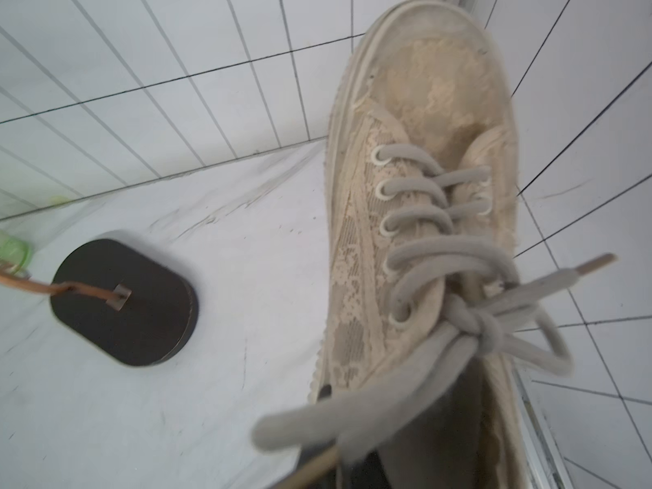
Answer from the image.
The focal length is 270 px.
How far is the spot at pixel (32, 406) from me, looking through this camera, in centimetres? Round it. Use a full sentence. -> Seen from the camera, the spot at pixel (32, 406) lies at a depth of 36 centimetres.
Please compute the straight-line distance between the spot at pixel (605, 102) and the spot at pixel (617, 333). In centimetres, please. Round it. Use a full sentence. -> A straight line from the spot at pixel (605, 102) to the spot at pixel (617, 333) would be 17 centimetres long.
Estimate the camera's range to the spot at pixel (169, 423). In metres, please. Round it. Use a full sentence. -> The distance from the camera to the spot at pixel (169, 423) is 0.34 metres.
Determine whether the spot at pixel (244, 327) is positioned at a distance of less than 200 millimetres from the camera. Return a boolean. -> false
